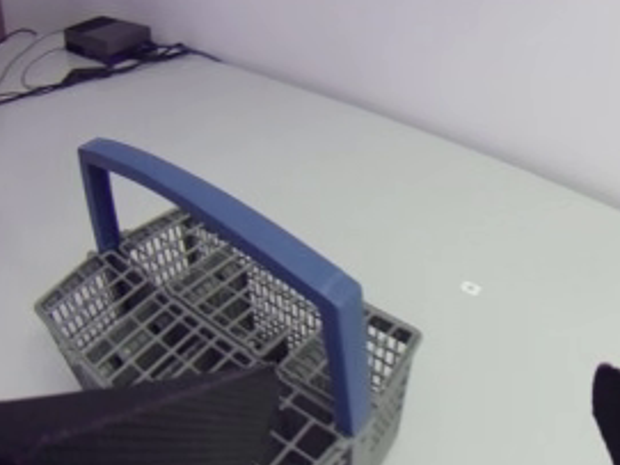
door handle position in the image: can't see any door handle
the point at x=426, y=250 observed depth (inches): 21
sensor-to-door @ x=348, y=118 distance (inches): no door in this image
the point at x=211, y=207 ↔ the basket @ x=223, y=326 distance (inches): 4
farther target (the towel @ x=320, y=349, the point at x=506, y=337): no towel in this image
